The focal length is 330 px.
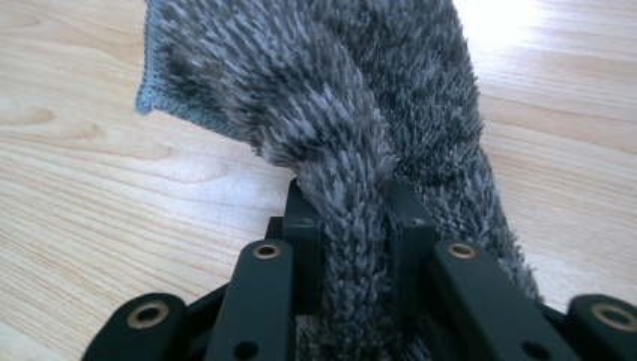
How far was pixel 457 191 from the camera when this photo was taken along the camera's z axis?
98 mm

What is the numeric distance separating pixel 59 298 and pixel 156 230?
0.159 ft

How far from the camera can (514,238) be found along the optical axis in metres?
0.12

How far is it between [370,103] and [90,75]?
0.624 ft

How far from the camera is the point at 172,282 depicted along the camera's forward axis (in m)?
0.14

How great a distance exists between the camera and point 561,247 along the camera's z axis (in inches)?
4.70

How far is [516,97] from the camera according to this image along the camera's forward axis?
0.15 meters

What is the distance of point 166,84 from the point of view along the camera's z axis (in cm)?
9.2

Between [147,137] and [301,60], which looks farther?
[147,137]

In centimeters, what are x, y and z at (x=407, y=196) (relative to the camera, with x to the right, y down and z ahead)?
(2.4, 0.4, 8.7)

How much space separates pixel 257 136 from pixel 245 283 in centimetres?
3.9

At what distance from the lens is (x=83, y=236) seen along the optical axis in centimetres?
15.0

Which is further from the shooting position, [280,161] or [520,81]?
[520,81]

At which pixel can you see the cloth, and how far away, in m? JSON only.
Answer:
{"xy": [338, 74], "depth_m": 0.082}

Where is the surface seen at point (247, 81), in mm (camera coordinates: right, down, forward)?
(-17, -24, 81)

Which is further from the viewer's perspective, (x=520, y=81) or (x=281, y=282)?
(x=520, y=81)

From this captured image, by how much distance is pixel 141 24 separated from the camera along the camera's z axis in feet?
0.68

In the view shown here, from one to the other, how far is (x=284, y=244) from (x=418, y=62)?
0.07 metres
